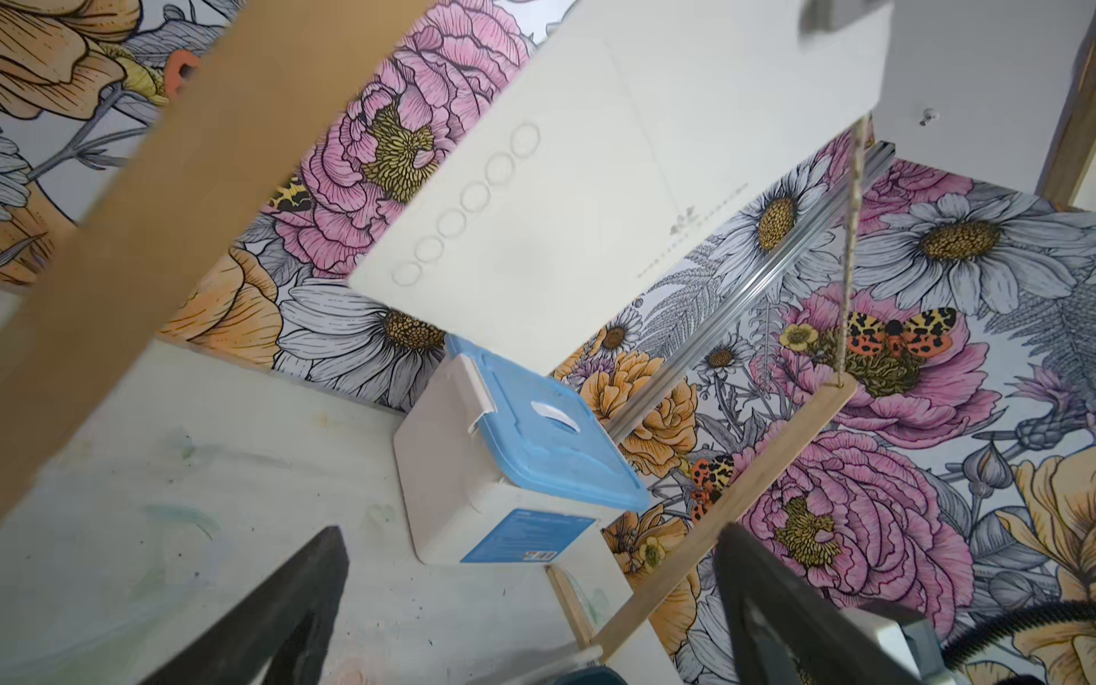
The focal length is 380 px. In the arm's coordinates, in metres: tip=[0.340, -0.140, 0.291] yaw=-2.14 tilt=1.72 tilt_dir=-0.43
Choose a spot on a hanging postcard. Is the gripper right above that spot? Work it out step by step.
Hanging postcard: at (593, 208)
Going straight down, the gripper lands: below the picture
Error right in the picture ≈ -0.040 m
Error up in the picture ≈ 0.038 m
Picture right, in the arm's axes = (cos(yaw), sin(yaw)) = (cos(-2.14), sin(-2.14)) = (-0.539, -0.842)
Picture up, in the arm's axes = (-sin(yaw), cos(yaw)) = (0.842, -0.539)
Move = error right × picture right + error up × picture up = -0.040 × (-0.539, -0.842) + 0.038 × (0.842, -0.539) = (0.054, 0.013) m
Goal = tip + move = (0.340, -0.140) + (0.054, 0.013) = (0.394, -0.127) m
Distance to move = √(0.054² + 0.013²) = 0.056 m
Lined up (within 0.02 m)? 0.056 ≥ 0.02, so no
